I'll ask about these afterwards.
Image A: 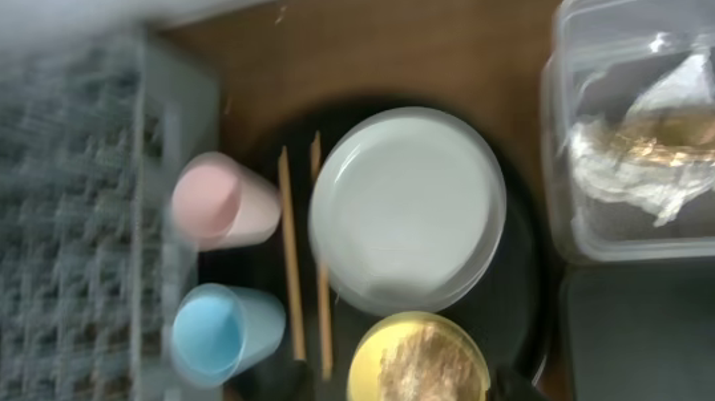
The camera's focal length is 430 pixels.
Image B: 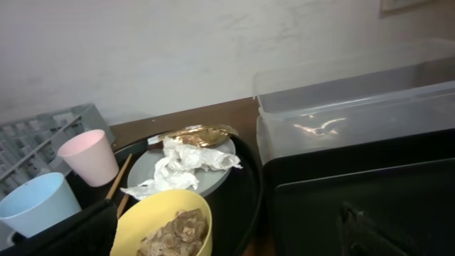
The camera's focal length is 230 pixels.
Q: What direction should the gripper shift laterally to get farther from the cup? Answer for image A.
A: right
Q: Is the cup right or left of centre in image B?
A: left
